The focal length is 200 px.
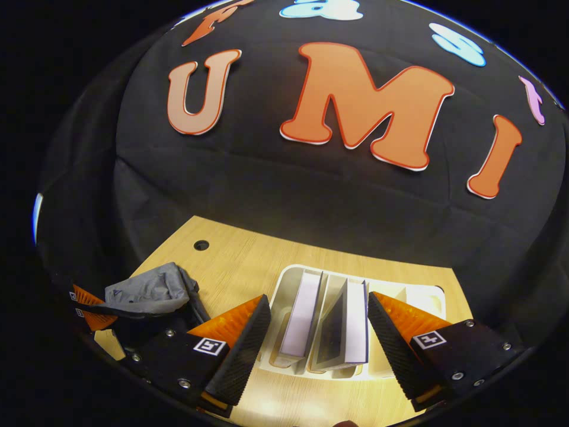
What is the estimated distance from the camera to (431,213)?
414 mm

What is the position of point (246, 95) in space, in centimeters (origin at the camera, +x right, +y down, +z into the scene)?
(-10.4, -31.9, 36.6)

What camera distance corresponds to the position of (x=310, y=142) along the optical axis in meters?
0.402

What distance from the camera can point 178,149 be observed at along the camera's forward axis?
51.9 centimetres

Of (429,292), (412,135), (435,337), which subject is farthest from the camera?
(412,135)

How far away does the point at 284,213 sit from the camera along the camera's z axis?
1.876 feet

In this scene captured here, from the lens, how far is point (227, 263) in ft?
1.716

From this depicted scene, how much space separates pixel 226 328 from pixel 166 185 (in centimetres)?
71.8

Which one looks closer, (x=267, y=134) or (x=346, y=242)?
(x=267, y=134)

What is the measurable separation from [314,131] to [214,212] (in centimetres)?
47.0

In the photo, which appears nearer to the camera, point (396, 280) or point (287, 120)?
point (287, 120)

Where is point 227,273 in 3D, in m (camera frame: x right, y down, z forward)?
(-0.161, 0.186, 0.487)

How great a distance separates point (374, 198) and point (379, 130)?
198 millimetres

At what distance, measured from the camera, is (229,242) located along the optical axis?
0.603 metres

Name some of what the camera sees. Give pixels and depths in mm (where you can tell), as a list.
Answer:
- bag (150, 290)
- bookshelf (293, 278): 324 mm

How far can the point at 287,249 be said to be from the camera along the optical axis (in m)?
0.597

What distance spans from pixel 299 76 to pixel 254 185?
35.0 centimetres

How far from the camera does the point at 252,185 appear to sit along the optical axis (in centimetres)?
53.6
